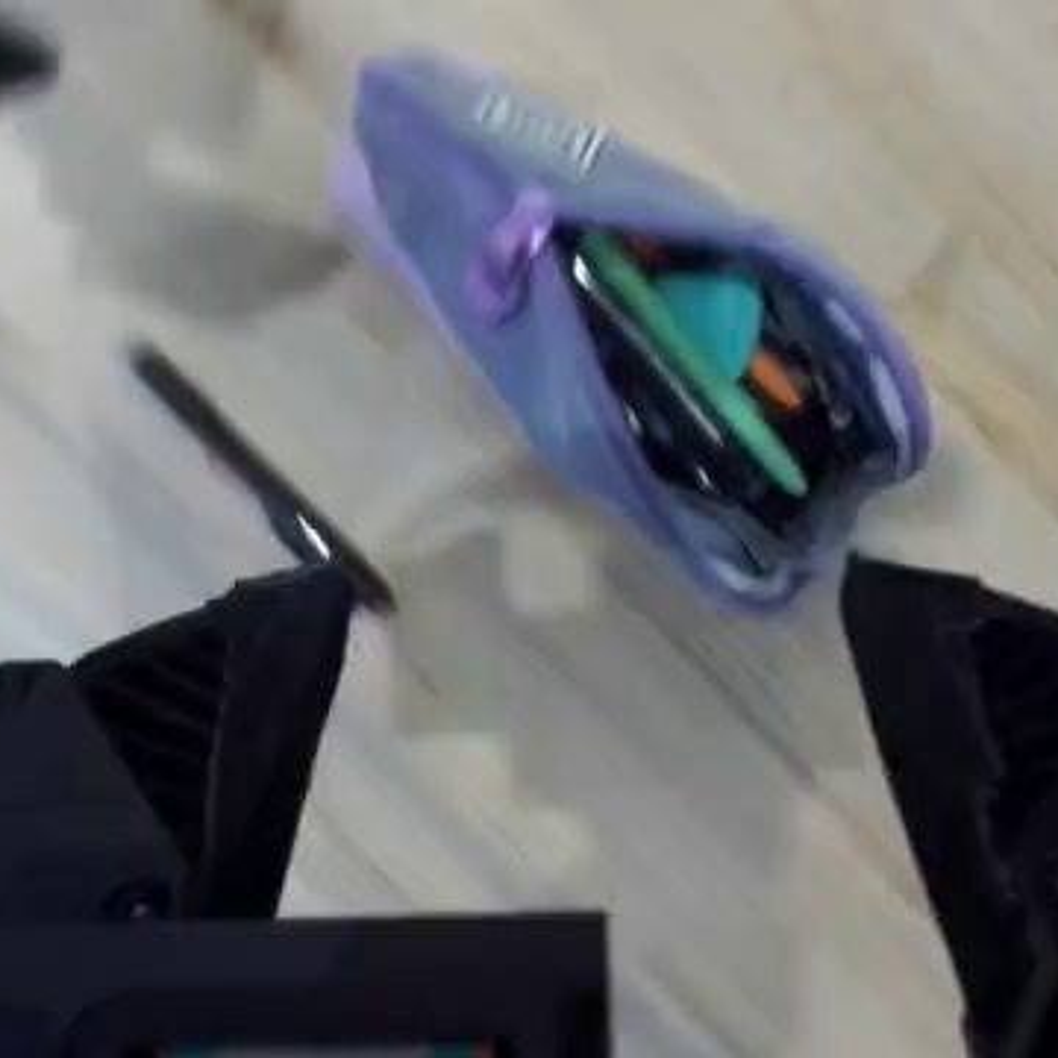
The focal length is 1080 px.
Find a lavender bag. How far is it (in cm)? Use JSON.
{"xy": [474, 174], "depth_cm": 30.2}
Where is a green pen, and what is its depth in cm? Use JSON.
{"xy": [730, 407], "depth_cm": 35.8}
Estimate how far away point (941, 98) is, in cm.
39.2
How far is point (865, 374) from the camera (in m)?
0.305
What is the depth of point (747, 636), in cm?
40.0
